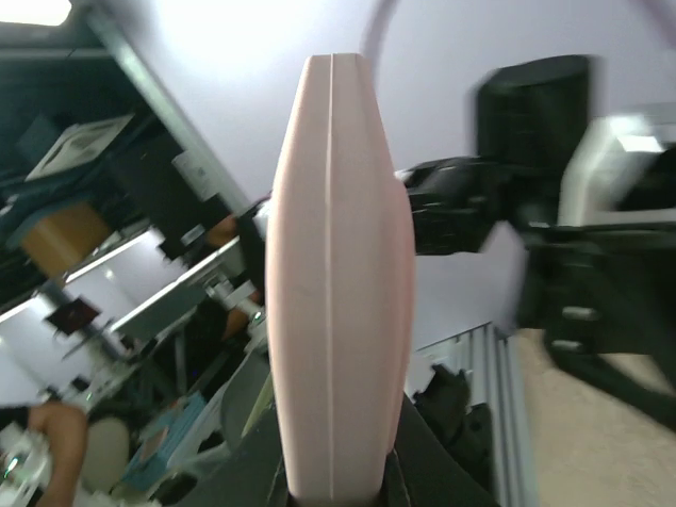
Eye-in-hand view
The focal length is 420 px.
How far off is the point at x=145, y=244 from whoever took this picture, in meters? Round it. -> 3.63 m.
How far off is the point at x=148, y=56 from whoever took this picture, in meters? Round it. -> 0.77 m.
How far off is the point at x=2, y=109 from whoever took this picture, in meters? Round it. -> 2.79 m.
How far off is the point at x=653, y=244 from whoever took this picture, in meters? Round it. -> 0.19 m.
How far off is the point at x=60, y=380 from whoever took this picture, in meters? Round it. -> 3.32 m.
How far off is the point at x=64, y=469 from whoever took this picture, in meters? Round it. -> 0.86 m.
